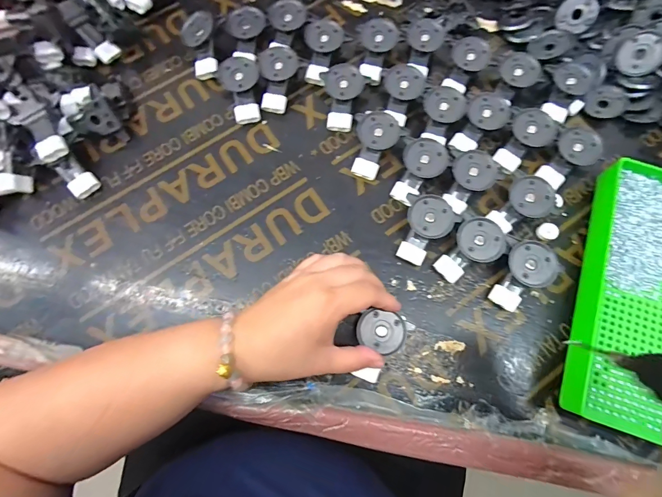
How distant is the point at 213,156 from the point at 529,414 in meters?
0.406

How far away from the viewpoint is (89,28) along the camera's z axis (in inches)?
15.11

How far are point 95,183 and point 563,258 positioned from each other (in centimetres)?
49.3

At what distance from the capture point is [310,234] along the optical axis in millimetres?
357

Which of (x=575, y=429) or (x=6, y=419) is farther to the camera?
(x=575, y=429)

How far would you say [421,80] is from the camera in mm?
372

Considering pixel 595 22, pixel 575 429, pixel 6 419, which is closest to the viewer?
pixel 6 419

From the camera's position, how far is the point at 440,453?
0.294 meters

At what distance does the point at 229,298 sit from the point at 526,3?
1.603 ft

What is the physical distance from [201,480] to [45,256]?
268 millimetres

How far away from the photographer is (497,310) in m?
0.333

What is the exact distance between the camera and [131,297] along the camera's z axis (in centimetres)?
33.6

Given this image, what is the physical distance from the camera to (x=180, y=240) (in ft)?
1.157

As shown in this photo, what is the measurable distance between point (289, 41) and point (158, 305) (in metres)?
0.331

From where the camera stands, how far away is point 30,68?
36.1 centimetres

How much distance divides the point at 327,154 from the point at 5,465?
37.5 cm

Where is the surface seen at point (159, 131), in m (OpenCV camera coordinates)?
(-0.195, -0.132, 0.386)

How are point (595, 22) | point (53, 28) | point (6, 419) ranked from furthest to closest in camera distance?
point (595, 22) → point (53, 28) → point (6, 419)

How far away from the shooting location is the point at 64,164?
13.78 inches

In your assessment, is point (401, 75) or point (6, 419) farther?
point (401, 75)

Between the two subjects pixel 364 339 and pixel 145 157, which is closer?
pixel 364 339

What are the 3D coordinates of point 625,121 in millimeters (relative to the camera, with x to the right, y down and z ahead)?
(333, -143, 385)

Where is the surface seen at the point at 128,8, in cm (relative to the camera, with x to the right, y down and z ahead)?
(-24.6, -29.3, 41.5)
